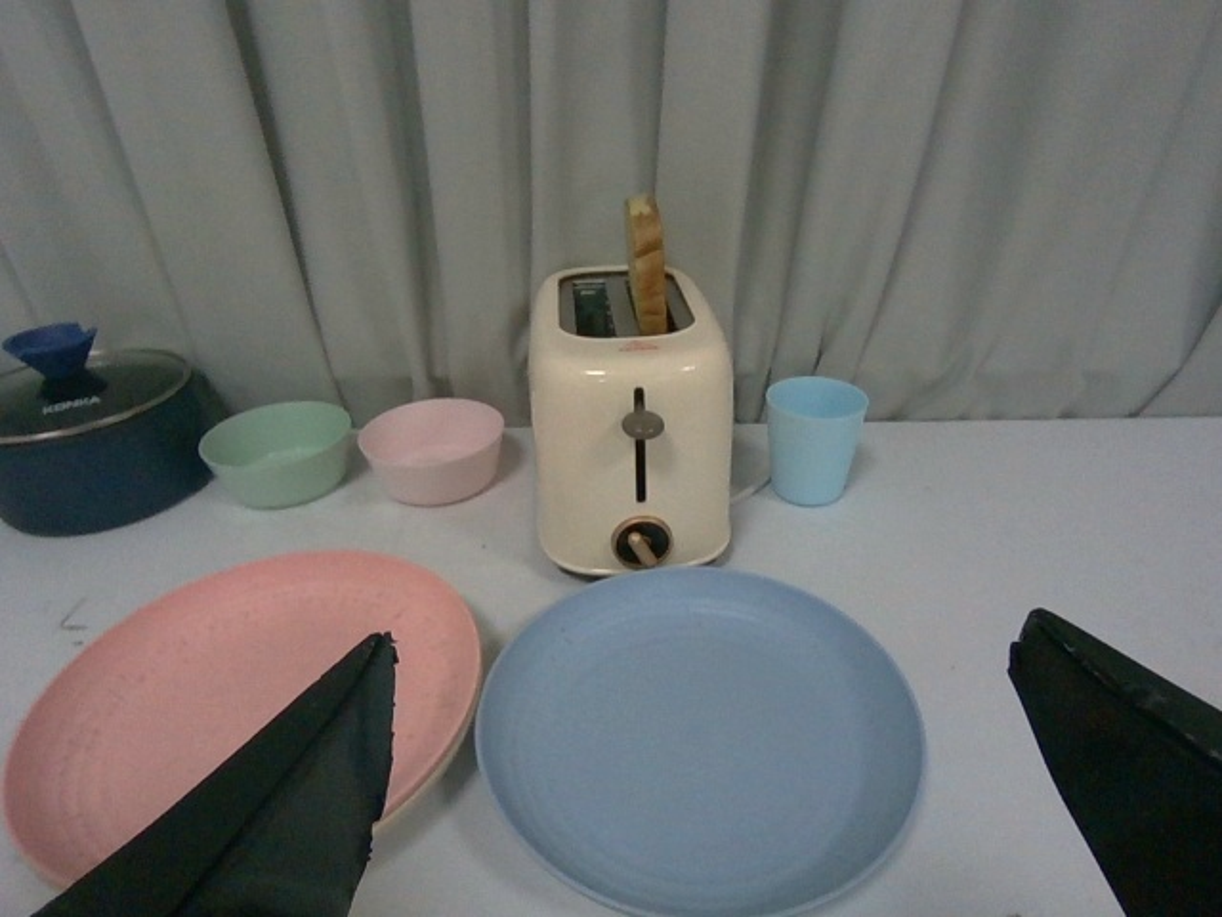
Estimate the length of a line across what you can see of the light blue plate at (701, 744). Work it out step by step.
Physical span ≈ 21.8 cm
Edge pixels: (476, 742), (923, 742)
Span in pixels = 923 − 476 = 447 px
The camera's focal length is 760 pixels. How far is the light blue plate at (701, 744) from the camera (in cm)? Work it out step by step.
Depth = focal length × physical span ÷ span in pixels = 760 × 21.8 ÷ 447 = 37.1 cm
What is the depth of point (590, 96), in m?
0.551
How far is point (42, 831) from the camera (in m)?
0.342
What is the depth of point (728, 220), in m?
0.586
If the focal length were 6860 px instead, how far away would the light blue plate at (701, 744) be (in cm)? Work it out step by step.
Depth = focal length × physical span ÷ span in pixels = 6860 × 21.8 ÷ 447 = 334.6 cm
